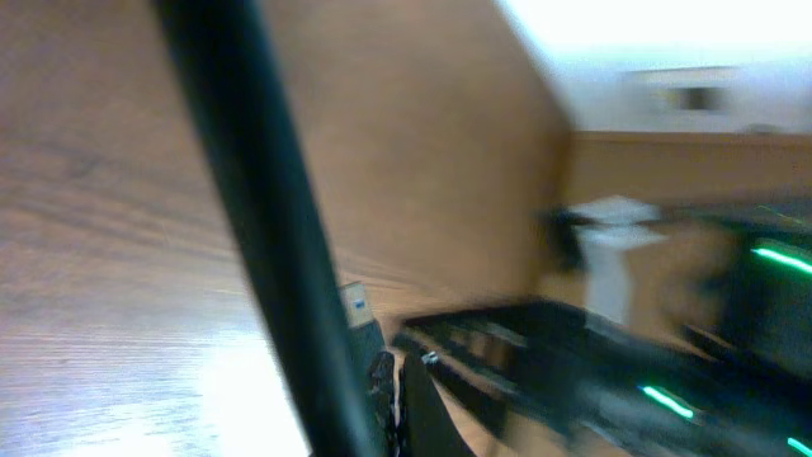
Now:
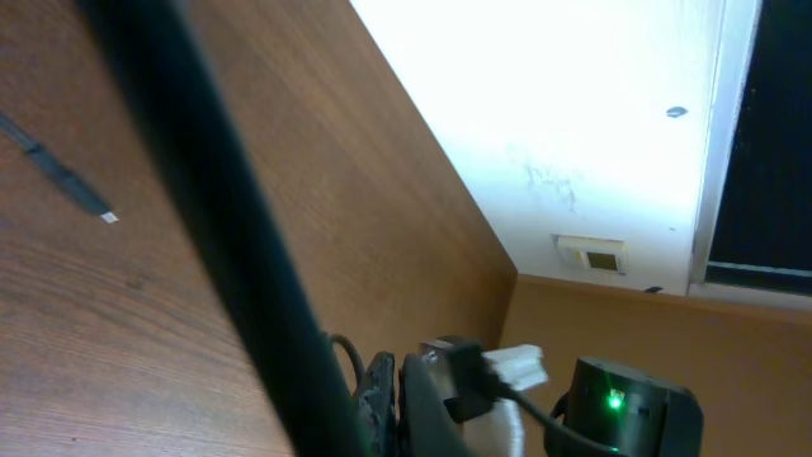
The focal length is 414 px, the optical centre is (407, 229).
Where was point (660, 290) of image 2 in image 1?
[773, 129]
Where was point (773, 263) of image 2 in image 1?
out of view
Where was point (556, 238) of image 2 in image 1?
[636, 76]
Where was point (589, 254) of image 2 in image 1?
[681, 91]
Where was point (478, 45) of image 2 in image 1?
out of view
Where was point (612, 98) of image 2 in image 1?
out of view
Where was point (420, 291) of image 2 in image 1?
[468, 157]
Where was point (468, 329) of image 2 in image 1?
[528, 198]
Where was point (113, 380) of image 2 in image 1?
[91, 292]
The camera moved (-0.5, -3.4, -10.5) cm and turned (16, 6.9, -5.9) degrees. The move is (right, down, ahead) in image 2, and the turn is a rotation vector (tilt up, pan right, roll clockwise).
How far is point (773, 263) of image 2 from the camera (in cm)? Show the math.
Same point in image 1: out of view, so can't triangulate
Depth by eye ~ 72.8 cm
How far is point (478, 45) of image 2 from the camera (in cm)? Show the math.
Same point in image 1: out of view, so can't triangulate
Depth by eye ~ 48.8 cm
